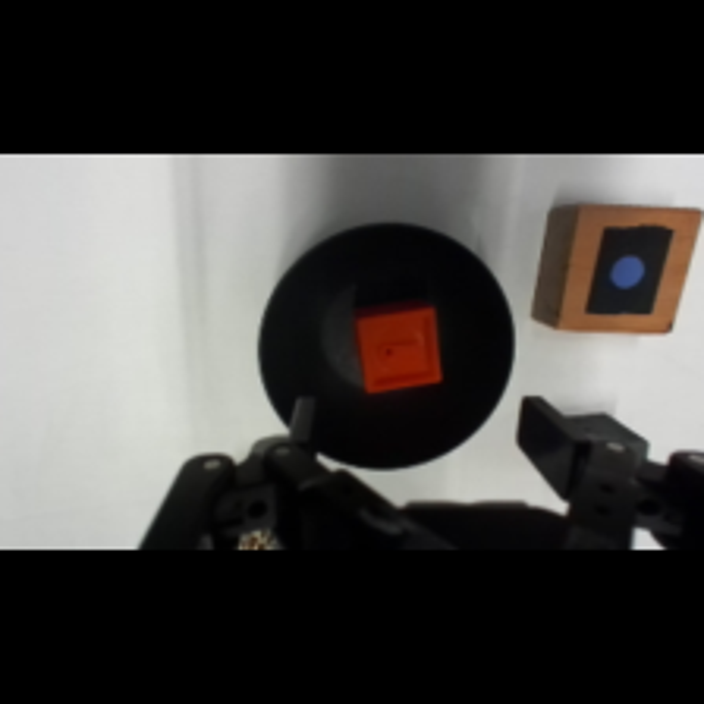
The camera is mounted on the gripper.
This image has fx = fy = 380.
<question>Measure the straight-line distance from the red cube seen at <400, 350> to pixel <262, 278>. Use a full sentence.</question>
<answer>Measured point to point, the red cube seen at <400, 350> and pixel <262, 278> are 4.9 inches apart.</answer>
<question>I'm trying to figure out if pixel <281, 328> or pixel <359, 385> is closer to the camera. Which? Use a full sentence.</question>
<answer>Between pixel <281, 328> and pixel <359, 385>, the one closer to the camera is pixel <281, 328>.</answer>
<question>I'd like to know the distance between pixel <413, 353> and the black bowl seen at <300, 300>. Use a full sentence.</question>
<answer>Pixel <413, 353> and the black bowl seen at <300, 300> are 3.6 inches apart.</answer>
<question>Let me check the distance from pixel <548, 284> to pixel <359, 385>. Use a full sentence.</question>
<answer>A string stretched from pixel <548, 284> to pixel <359, 385> would measure 6.6 inches.</answer>
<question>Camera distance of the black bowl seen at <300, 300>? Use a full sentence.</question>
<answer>Looking through the camera, the black bowl seen at <300, 300> is about 11.0 inches away.</answer>
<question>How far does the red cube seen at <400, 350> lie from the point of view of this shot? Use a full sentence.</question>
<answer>In camera coordinates, the red cube seen at <400, 350> has a depth of 10.8 inches.</answer>
